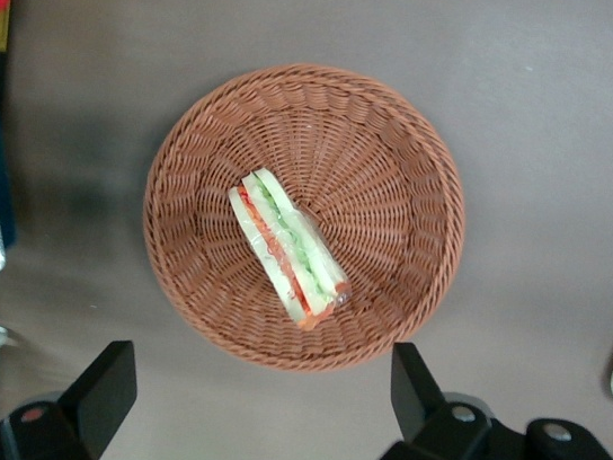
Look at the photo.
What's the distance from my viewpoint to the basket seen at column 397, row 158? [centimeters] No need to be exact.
42 cm

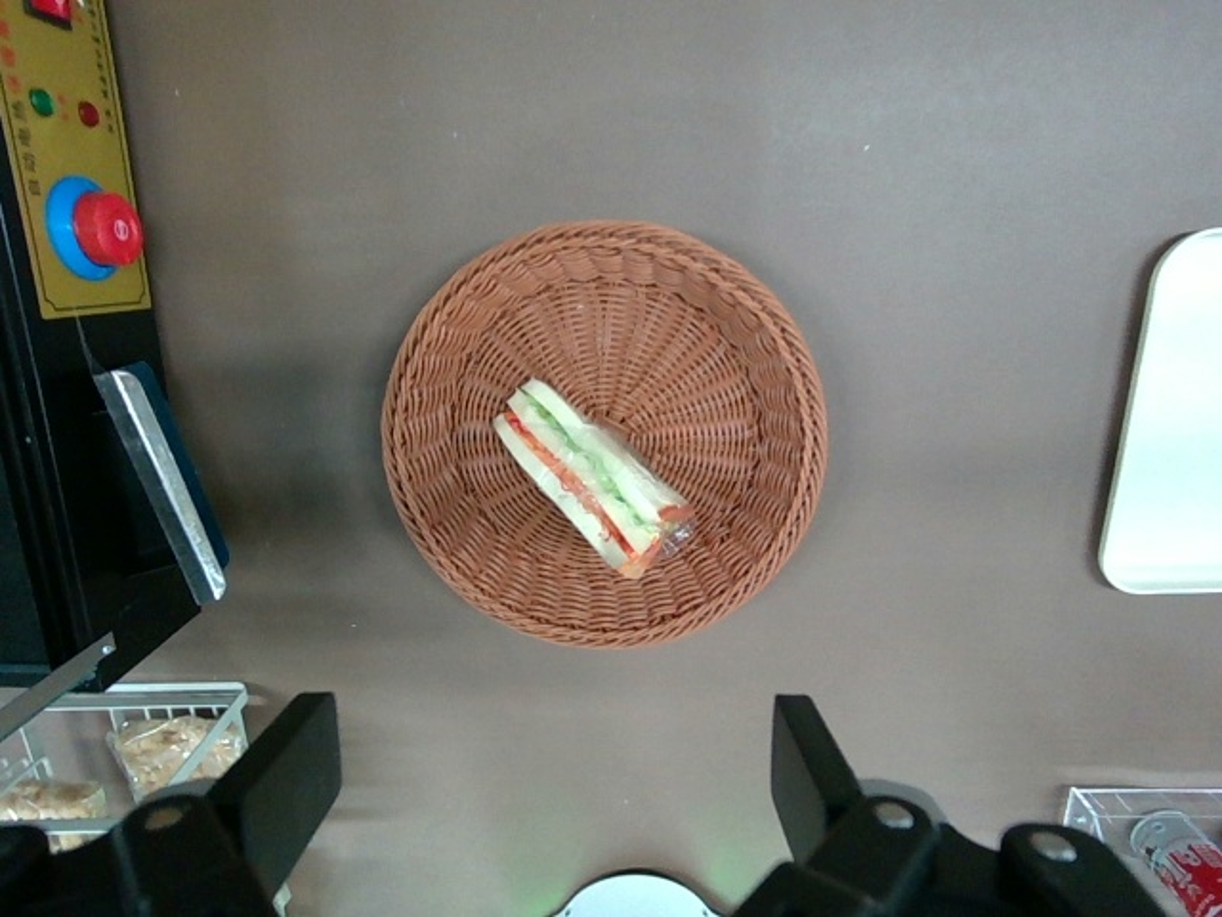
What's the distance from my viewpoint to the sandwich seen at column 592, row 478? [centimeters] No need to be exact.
46 cm

